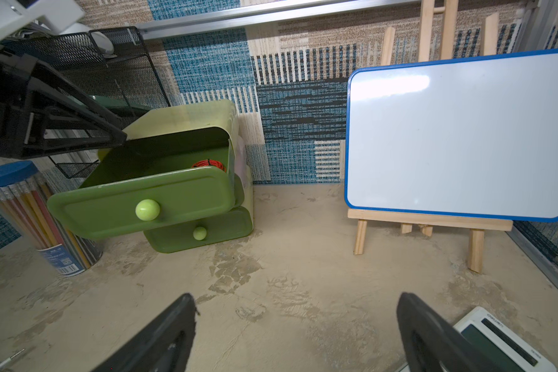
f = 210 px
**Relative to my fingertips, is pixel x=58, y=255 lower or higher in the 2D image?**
Higher.

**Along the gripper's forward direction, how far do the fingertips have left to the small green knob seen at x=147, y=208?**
0.153 m.

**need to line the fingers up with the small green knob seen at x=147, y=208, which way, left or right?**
Left.

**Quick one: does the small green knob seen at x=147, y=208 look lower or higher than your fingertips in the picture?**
Higher.

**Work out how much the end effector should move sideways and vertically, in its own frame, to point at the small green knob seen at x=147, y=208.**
0.183 m to the left, then 0.048 m down.

